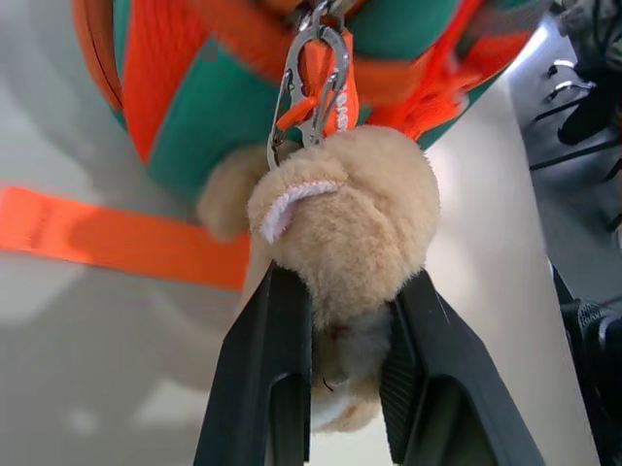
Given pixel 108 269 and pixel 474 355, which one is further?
pixel 108 269

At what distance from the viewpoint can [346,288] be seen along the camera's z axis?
0.217 feet

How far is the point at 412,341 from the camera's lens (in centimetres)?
6.3

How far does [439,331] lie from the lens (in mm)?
64

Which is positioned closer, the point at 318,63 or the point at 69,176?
the point at 318,63

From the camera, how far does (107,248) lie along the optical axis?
159 mm

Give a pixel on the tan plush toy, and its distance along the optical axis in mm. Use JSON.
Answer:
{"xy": [344, 228], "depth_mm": 65}

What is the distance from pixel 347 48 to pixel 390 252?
1.82 inches

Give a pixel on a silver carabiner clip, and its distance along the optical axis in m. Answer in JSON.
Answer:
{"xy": [308, 91], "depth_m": 0.084}

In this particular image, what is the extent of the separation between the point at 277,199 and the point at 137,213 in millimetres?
130

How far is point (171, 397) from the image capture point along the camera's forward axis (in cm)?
14.4

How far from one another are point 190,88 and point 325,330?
7.8 centimetres

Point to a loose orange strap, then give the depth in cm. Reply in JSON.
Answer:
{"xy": [108, 239], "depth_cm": 16.1}

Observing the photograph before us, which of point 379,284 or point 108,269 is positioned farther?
point 108,269

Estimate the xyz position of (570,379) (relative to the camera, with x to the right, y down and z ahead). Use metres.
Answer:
(0.170, 0.095, 0.248)

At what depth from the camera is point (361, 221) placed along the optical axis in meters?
0.065

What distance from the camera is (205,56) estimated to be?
0.099m

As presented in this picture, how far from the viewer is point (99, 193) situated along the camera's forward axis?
0.567 feet

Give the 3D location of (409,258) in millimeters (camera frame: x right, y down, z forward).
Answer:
(18, 4, 68)
